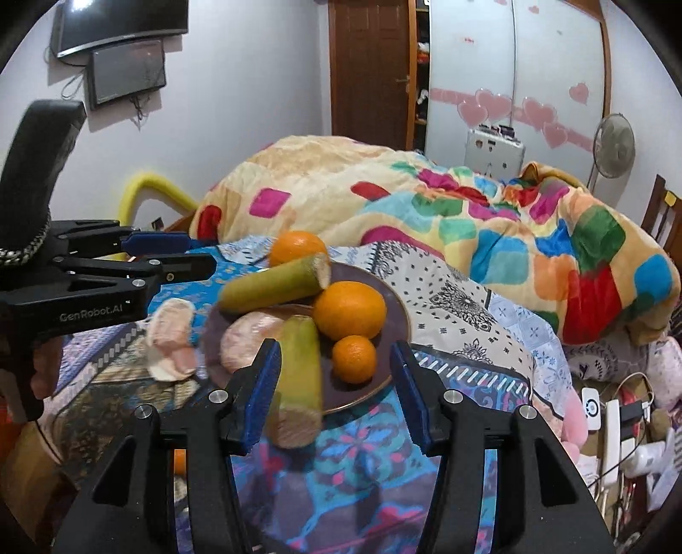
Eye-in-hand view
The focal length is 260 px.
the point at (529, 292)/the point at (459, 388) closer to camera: point at (459, 388)
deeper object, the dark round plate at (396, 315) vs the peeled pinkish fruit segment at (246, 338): dark round plate
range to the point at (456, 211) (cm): 52.9
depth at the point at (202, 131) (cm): 120.4
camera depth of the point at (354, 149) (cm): 82.0
